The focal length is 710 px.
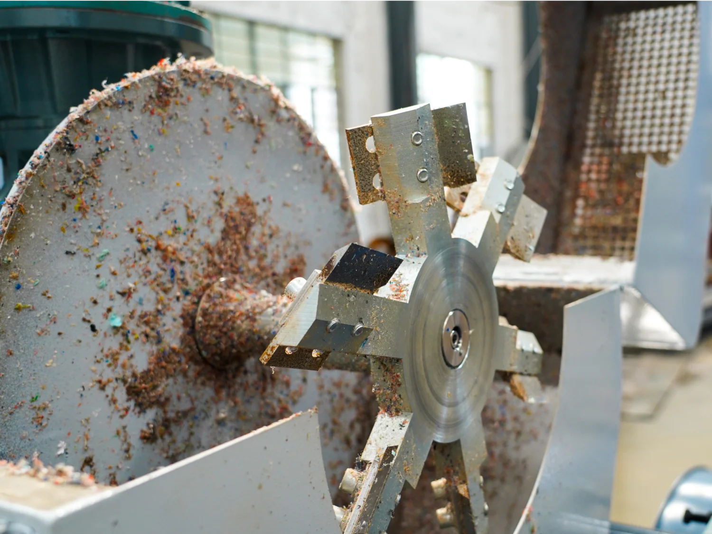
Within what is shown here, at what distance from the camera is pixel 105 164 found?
2.53 ft

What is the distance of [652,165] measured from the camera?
1.19 m

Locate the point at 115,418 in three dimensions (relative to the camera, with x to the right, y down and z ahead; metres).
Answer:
(-0.27, 0.17, 0.81)

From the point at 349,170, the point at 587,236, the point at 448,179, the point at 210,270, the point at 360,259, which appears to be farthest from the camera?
the point at 349,170

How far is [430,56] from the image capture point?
6023mm

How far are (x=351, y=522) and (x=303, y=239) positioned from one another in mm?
504

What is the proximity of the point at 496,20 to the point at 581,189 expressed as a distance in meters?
5.83

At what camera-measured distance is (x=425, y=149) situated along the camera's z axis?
2.33 feet

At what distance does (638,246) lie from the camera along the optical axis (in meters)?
1.14

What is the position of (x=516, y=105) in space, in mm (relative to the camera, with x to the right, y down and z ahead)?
(1678, -1686, 7469)

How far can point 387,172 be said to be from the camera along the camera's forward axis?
0.70 meters

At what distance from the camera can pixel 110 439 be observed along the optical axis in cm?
81

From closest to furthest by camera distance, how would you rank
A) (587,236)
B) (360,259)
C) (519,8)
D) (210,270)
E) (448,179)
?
(360,259), (448,179), (210,270), (587,236), (519,8)

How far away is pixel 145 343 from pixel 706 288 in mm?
3989

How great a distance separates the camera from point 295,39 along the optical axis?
4.79 m

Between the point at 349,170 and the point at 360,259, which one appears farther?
the point at 349,170

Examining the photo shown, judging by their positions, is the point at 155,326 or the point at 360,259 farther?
the point at 155,326

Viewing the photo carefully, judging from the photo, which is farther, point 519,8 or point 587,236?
point 519,8

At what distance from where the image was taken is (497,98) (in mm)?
7289

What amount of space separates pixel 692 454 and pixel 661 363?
50.4 inches

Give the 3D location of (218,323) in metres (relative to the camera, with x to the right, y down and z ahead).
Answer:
(-0.17, 0.07, 0.88)

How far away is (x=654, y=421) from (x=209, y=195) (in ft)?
8.24

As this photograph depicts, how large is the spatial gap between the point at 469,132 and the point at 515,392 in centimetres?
36
